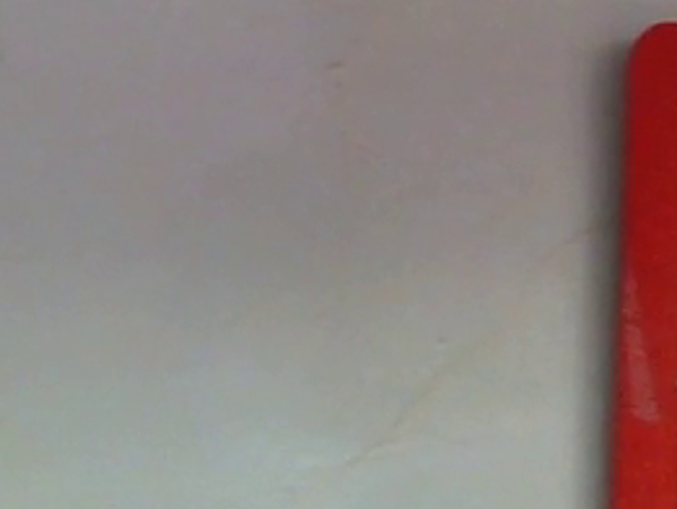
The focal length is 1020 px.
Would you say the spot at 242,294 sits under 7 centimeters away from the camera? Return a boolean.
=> false
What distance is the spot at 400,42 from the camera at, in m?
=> 0.156
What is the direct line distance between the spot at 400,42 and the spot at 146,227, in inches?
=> 1.9
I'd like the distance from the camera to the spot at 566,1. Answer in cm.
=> 15.8
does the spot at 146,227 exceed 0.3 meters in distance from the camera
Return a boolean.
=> false
